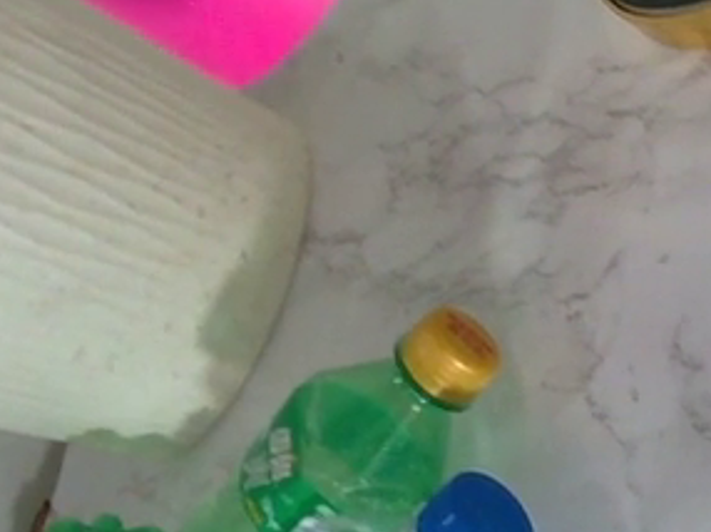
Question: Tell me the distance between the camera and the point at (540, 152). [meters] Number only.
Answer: 0.372

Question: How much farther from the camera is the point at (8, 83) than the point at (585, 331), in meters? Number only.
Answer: 0.145

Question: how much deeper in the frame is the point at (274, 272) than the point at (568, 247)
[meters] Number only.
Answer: 0.184

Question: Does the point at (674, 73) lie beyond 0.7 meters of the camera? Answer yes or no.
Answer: no

